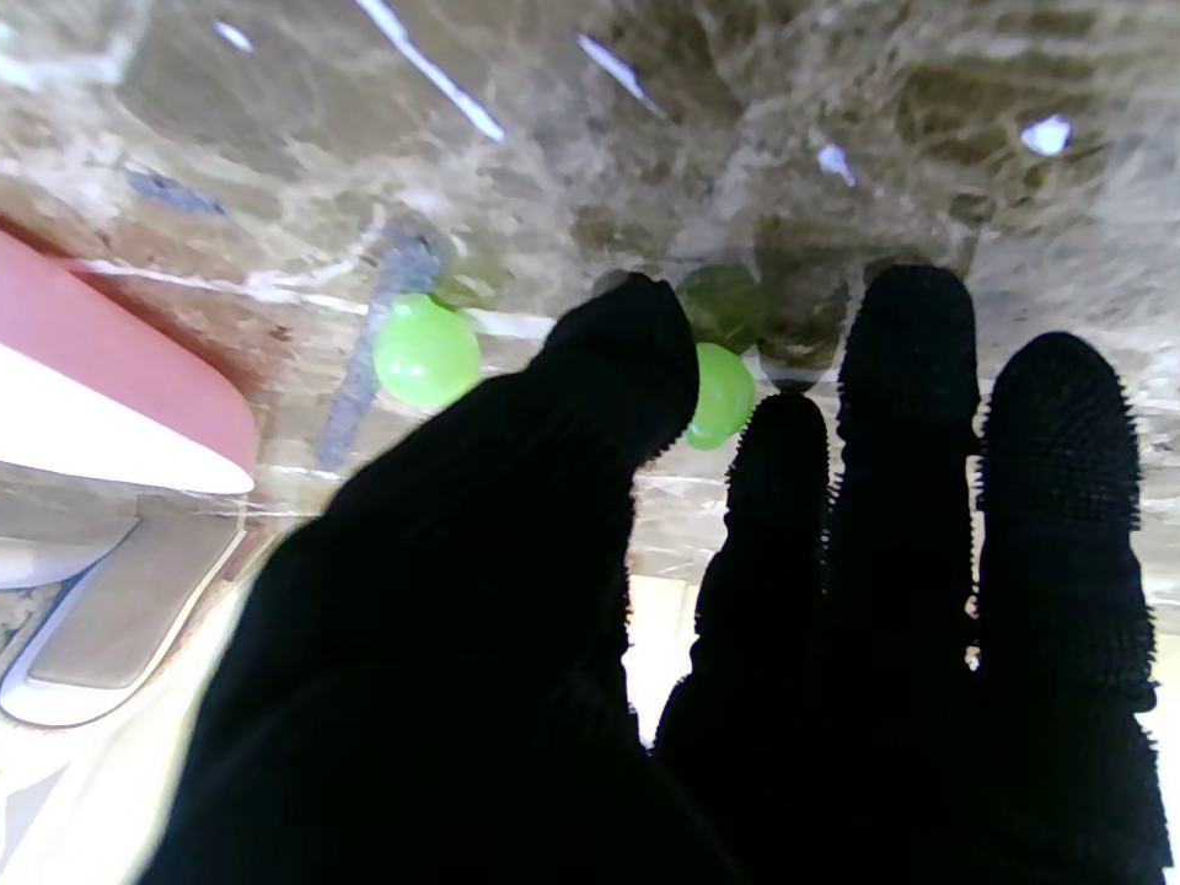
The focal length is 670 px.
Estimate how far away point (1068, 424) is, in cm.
8.3
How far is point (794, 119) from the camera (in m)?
0.080
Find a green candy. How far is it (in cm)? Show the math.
Position in the image: (425, 346)
Edges: (398, 397), (454, 313)
Apparent size = √((454 − 398)² + (397 − 313)²) = 101 px
True size ≈ 1.9 cm
Depth = focal length × true size ÷ apparent size = 670 × 1.9 ÷ 101 = 12.6 cm
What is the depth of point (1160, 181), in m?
0.081
